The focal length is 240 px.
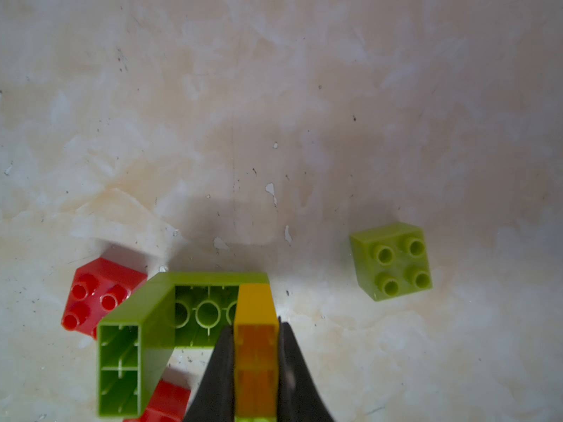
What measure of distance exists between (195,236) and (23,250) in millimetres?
106

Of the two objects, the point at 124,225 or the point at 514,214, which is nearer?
the point at 124,225

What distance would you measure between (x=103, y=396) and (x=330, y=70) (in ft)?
0.579

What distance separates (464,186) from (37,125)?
256 mm

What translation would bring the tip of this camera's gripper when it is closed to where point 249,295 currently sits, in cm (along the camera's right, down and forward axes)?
(-0.3, -1.4, 0.6)

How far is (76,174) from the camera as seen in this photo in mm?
126

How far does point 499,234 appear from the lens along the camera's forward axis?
161 mm

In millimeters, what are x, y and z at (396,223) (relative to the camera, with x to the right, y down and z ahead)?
(68, 6, 152)

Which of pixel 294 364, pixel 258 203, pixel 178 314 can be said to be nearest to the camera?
pixel 294 364

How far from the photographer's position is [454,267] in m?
0.160

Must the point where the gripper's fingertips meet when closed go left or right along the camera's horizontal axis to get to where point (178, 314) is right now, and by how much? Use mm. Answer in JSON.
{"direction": "left", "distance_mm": 43}

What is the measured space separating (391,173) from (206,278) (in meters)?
0.121

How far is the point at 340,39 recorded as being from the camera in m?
0.138

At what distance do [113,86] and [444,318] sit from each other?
0.785ft

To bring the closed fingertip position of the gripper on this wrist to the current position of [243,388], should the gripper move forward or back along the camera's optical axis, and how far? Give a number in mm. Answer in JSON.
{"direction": "back", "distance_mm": 32}

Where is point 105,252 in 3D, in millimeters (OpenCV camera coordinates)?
(-108, 24, 133)

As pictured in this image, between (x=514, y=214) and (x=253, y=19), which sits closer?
(x=253, y=19)

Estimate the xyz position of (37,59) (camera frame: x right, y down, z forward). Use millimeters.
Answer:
(-141, -82, 118)

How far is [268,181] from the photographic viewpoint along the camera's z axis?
141 mm

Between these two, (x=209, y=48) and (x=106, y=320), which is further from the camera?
(x=209, y=48)

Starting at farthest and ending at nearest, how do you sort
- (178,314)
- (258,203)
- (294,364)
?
(258,203)
(178,314)
(294,364)

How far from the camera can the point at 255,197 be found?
0.462 ft

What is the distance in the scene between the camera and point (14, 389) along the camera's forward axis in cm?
13.3

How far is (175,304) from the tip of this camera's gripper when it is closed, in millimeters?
49

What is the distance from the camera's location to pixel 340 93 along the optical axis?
14.1 cm

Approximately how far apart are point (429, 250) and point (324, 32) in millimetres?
136

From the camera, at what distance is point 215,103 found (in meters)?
0.133
